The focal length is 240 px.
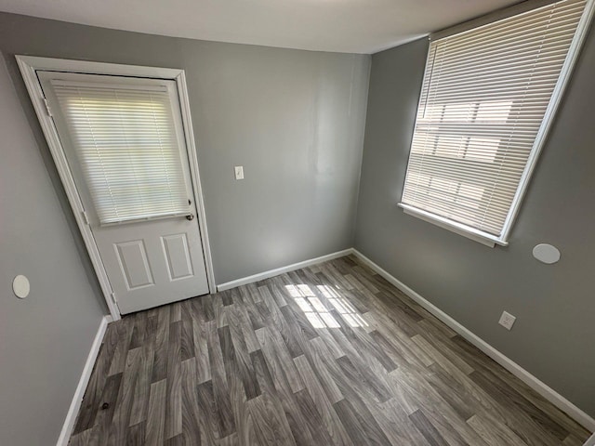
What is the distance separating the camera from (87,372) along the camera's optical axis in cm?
168

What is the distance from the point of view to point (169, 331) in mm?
2049

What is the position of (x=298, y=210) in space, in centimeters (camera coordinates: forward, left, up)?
(265, -2, 14)

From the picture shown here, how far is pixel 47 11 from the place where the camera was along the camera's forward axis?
1.31 metres

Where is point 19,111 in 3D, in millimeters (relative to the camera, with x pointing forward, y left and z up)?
(1440, 1665, 664)

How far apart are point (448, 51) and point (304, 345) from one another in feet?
8.03

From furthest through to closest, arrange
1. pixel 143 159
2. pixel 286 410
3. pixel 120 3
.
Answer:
pixel 143 159 > pixel 286 410 > pixel 120 3

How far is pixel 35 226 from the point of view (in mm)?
1412

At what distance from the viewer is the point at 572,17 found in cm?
119

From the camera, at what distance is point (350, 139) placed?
103 inches

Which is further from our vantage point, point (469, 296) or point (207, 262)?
point (207, 262)

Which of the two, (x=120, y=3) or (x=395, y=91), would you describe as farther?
(x=395, y=91)

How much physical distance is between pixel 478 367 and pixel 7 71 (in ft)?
11.7

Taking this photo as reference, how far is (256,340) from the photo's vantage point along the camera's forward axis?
1972 mm

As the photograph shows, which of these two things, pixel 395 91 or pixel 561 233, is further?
pixel 395 91

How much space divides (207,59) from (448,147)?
1.95 metres

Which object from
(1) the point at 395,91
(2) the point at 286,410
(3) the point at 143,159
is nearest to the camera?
(2) the point at 286,410

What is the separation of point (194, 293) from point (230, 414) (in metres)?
1.22

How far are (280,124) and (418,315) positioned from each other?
2173 millimetres

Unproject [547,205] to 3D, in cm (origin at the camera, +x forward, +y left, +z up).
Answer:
(140, -145, 10)

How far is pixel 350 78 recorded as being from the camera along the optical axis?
7.75ft

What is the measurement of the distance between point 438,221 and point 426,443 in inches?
58.1

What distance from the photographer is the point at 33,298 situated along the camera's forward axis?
1288 millimetres
